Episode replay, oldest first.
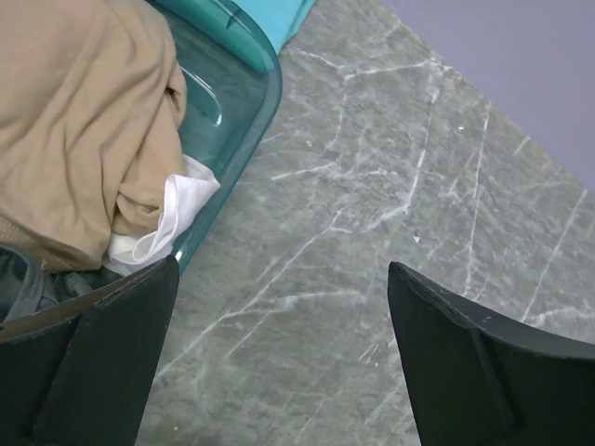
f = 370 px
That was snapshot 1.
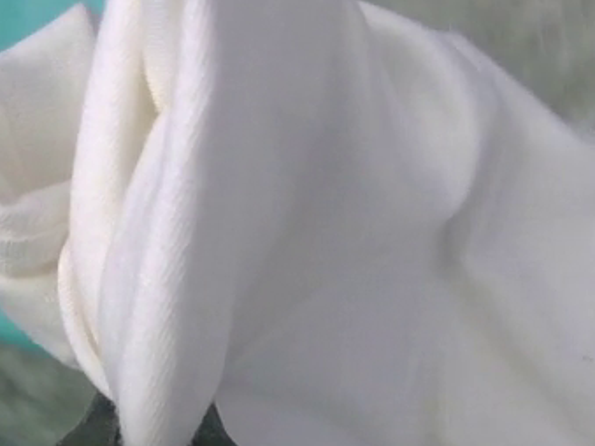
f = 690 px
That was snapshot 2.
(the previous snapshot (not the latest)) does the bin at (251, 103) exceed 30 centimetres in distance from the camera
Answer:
Yes
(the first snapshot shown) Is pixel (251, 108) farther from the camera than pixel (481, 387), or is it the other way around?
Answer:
Pixel (251, 108)
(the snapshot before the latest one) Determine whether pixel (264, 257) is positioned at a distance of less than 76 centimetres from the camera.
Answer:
Yes
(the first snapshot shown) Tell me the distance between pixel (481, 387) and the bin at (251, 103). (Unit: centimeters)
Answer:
Roughly 37.9 centimetres
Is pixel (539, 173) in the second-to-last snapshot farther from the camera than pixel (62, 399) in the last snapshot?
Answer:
Yes
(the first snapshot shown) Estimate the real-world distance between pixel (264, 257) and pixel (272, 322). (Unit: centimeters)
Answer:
Roughly 6.5 centimetres
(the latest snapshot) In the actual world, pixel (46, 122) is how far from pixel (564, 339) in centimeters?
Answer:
Roughly 17.5 centimetres
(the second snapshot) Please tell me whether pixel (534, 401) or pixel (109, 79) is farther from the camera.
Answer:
Pixel (534, 401)
